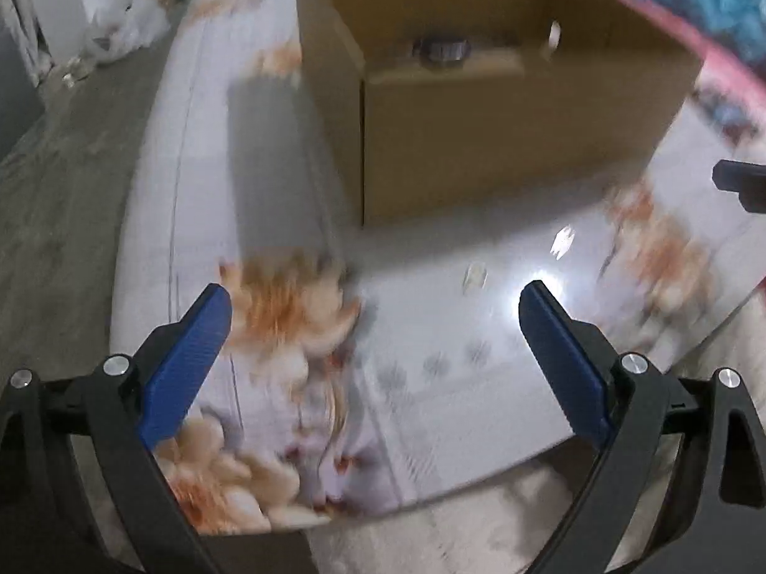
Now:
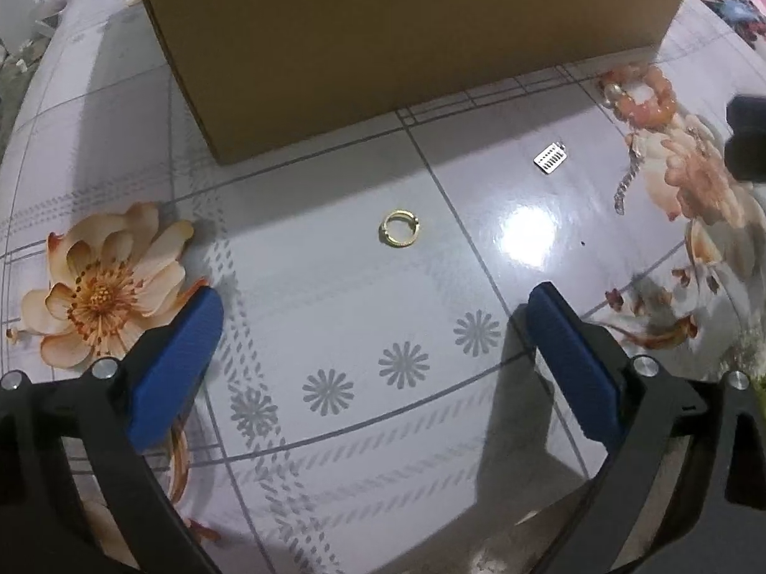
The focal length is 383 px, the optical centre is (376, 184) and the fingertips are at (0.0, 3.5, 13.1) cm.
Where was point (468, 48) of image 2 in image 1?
[522, 169]
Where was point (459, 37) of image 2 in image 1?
[518, 164]
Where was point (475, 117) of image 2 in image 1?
[520, 210]
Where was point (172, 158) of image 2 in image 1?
[322, 220]
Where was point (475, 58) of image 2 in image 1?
[524, 174]
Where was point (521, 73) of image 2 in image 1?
[550, 182]
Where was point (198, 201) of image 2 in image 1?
[345, 251]
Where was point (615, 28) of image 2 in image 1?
[617, 151]
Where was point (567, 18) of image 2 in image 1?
[584, 150]
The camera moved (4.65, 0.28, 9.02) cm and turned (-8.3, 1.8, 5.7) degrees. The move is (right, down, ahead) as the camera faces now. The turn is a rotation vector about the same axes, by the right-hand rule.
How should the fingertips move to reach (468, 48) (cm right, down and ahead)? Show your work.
Match in image 1: (522, 169)
Lens distortion: too large to triangulate
Depth ≈ 14.5 cm
Right of the camera ≈ 3.7 cm
Down from the camera ≈ -5.5 cm
Offset = (right, down, depth) - fingertips = (3.7, -5.5, 14.5) - (0.0, 3.5, 13.1) = (3.7, -9.0, 1.4) cm
If I closed now, would that point be between the fingertips? no
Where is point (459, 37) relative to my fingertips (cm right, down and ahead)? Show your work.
Match in image 1: (518, 164)
Lens distortion: too large to triangulate
Depth ≈ 13.7 cm
Right of the camera ≈ 3.2 cm
Down from the camera ≈ -5.7 cm
Offset = (right, down, depth) - fingertips = (3.2, -5.7, 13.7) - (0.0, 3.5, 13.1) = (3.2, -9.2, 0.6) cm
If I closed now, would that point be between the fingertips? no
